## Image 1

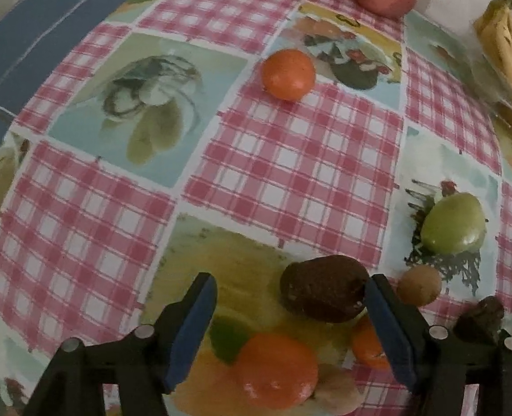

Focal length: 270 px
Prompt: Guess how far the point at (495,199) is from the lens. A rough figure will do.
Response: 7 in.

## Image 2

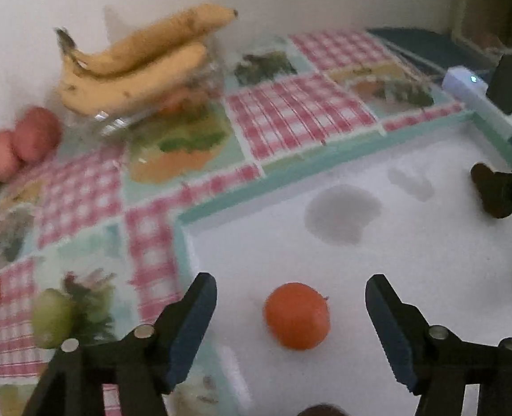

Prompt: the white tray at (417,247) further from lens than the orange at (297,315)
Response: Yes.

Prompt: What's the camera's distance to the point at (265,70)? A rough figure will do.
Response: 13 in.

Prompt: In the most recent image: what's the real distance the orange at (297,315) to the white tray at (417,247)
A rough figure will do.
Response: 4 in.

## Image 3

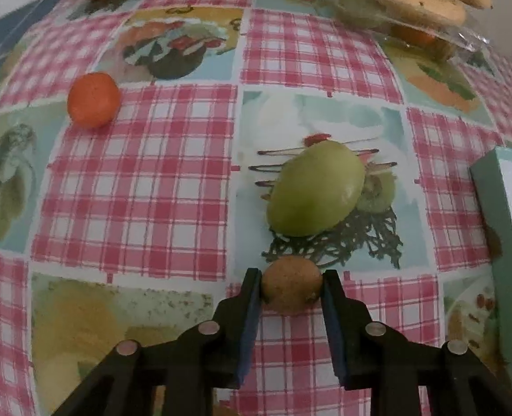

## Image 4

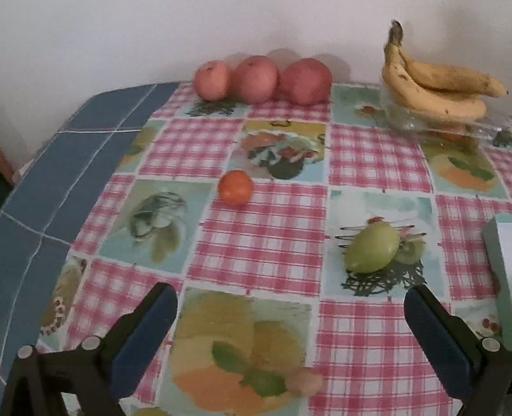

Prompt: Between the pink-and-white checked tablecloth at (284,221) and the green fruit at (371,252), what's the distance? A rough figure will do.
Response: 4 in.

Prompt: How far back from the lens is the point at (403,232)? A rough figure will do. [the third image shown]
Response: 6 in.

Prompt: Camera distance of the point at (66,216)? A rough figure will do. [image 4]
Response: 13 in.

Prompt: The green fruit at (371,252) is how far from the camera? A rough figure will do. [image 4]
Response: 8 in.

